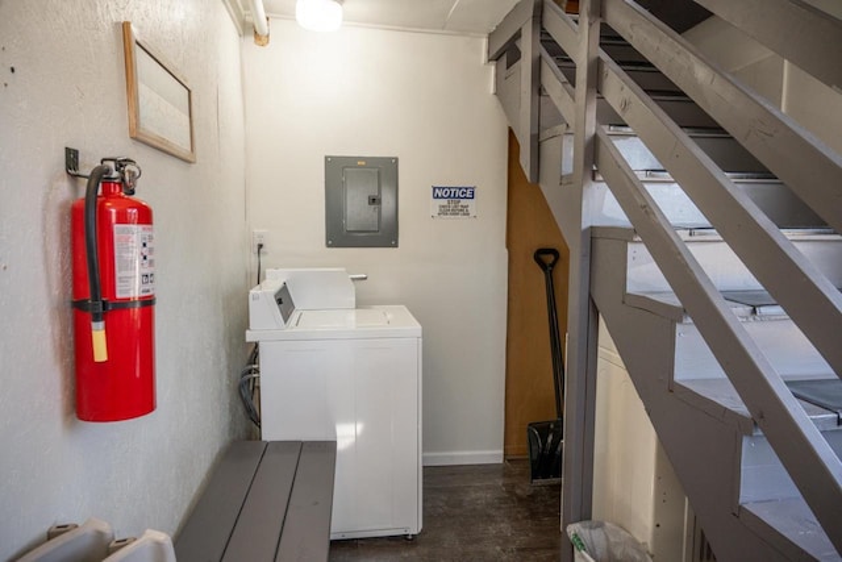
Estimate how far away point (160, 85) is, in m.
1.296
